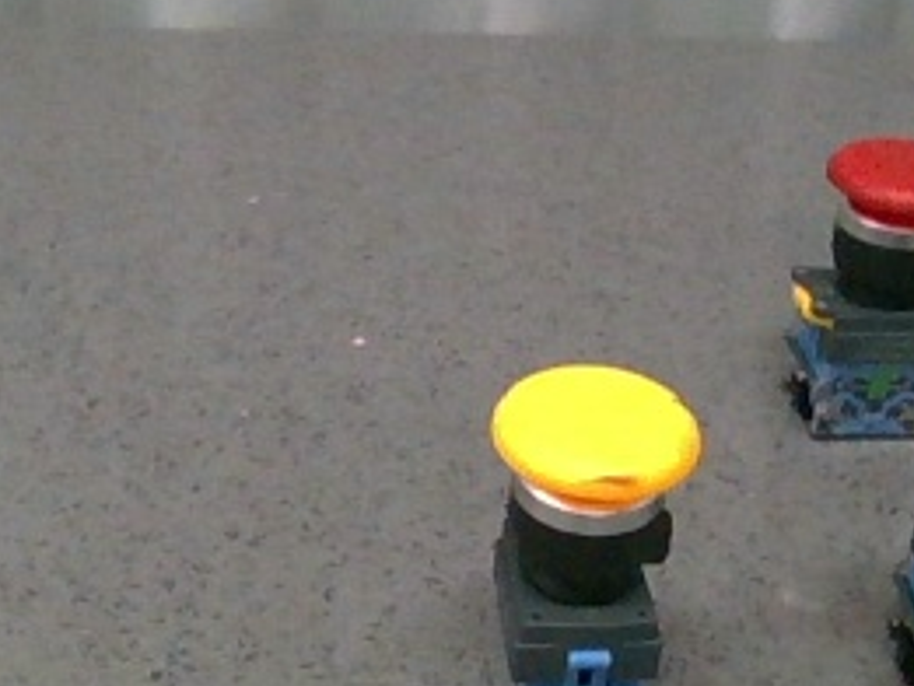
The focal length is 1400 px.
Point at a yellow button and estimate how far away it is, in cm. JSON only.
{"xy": [586, 435], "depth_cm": 25.7}
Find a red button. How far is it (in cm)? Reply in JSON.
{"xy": [898, 183], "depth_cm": 35.0}
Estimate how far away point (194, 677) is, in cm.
30.1
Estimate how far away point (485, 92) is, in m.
0.623
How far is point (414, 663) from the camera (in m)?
0.307
